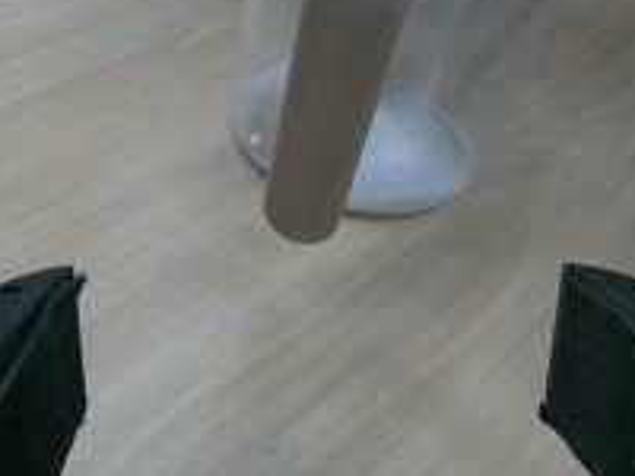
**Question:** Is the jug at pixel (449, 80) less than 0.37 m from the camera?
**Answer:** yes

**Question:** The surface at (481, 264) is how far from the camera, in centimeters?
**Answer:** Around 19.5 cm.

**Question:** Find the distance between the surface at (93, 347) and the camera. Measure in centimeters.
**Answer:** Looks like 15.5 cm.

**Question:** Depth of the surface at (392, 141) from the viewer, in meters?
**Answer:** Depth: 0.177 m.

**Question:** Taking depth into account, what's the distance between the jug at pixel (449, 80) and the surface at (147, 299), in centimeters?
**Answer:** That's roughly 9.0 cm.

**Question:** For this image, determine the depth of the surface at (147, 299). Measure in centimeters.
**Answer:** Around 16.7 cm.

